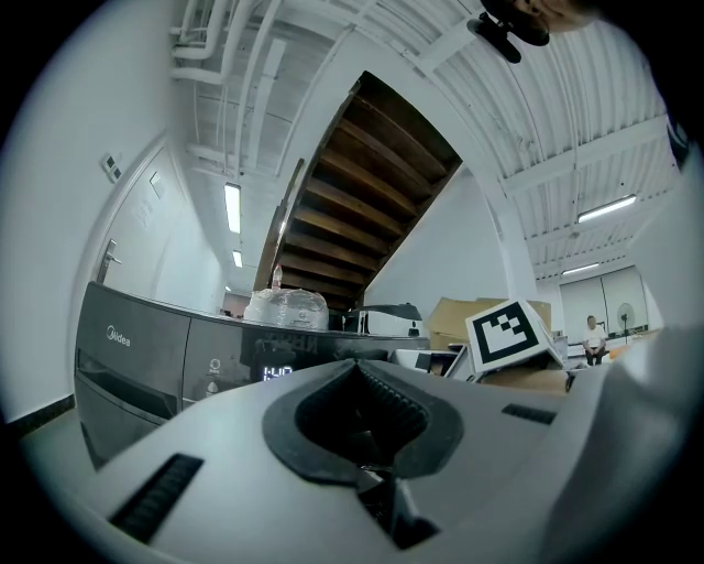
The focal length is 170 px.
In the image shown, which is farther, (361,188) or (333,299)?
(333,299)

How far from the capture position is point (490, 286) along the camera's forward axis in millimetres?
1087

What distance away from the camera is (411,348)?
0.886ft

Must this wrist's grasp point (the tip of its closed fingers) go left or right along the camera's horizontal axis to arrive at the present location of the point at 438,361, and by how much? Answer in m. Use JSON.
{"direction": "right", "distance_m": 0.089}

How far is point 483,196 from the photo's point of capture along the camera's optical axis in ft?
3.979

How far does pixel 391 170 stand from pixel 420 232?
29.57 inches

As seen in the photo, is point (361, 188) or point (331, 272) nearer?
point (361, 188)

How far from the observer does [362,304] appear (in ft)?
7.687

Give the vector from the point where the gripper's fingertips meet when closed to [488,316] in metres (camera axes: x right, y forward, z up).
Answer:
(0.129, 0.027, 0.017)

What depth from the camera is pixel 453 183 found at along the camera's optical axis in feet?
4.864

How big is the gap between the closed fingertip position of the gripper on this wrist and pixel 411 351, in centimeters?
11.6

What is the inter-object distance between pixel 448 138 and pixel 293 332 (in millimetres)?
1719

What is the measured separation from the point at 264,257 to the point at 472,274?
2.102 metres

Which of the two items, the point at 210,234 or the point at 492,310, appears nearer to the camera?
the point at 492,310

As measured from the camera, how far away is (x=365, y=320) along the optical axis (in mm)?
1354

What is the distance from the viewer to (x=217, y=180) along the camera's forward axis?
1684 mm

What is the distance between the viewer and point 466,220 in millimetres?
1326

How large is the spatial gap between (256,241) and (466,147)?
3.752 meters

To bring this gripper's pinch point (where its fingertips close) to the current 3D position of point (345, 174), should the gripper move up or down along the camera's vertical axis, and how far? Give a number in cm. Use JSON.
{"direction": "up", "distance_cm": 94.2}

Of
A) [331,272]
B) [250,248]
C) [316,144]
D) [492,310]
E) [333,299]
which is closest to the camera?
[492,310]

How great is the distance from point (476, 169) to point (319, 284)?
7.184ft

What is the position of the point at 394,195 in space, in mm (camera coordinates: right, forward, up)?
(414, 1507, 833)

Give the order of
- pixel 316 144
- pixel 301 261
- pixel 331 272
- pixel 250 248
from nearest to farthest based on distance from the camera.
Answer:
pixel 316 144 < pixel 301 261 < pixel 331 272 < pixel 250 248

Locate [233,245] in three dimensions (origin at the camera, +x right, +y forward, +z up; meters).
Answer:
(-2.715, 3.289, 0.798)

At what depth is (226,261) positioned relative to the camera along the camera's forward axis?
351.5cm

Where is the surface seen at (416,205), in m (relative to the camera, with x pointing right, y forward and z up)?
(0.718, 1.704, 0.837)

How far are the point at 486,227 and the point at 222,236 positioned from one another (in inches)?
168.34
